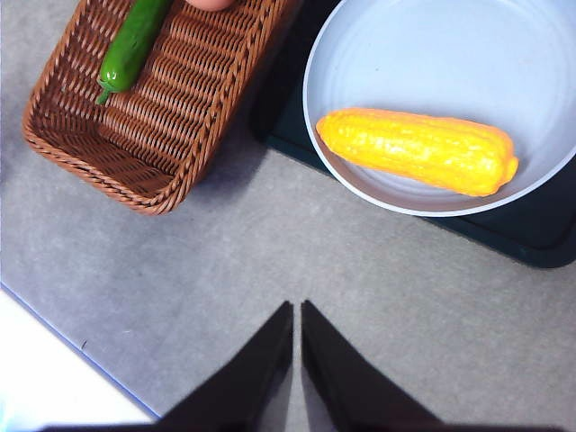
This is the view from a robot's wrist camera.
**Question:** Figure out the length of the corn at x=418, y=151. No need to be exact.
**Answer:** It comes to about 6 inches.

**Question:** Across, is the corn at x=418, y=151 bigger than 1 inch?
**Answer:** yes

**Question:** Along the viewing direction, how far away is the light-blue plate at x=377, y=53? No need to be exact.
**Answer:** About 13 inches from the camera.

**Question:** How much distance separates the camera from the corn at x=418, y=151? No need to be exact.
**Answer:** Roughly 11 inches.

